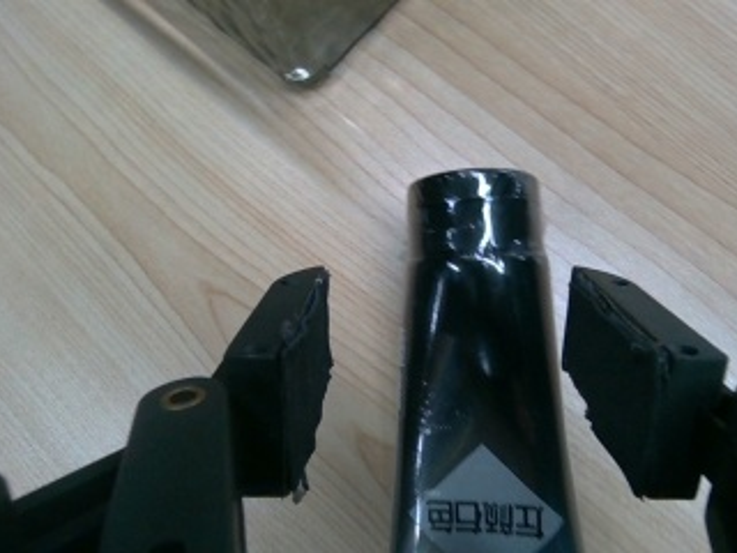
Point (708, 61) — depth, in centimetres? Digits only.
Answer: 16.2
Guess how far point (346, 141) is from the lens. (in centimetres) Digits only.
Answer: 17.8
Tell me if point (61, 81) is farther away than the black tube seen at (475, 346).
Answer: Yes.
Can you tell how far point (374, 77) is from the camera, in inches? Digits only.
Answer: 7.2
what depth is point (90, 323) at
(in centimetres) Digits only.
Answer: 18.1
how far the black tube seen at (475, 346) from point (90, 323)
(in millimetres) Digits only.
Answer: 137
